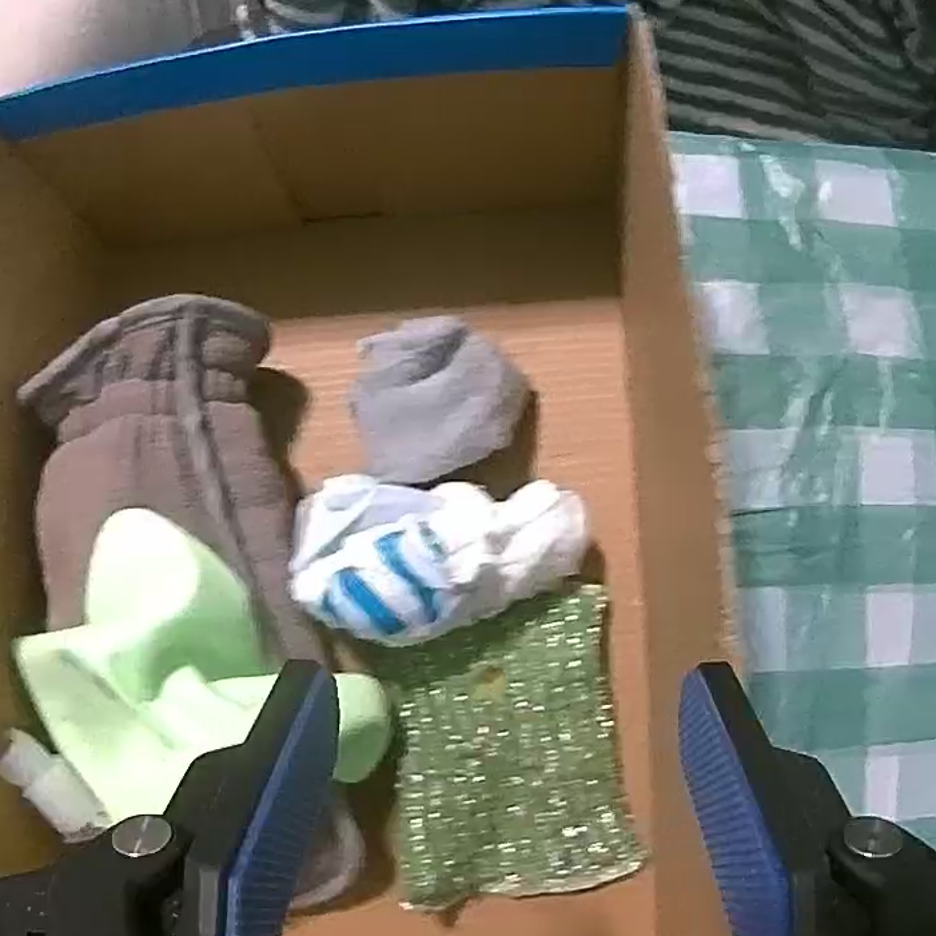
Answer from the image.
Suppose the arm on whichever side of the frame is closer handles the brown mitten. Is that the right-side arm? No
Which sideways nudge to the grey sock at (435,402) is the risky one with the brown mitten nearby, right or left from the camera's view? Left
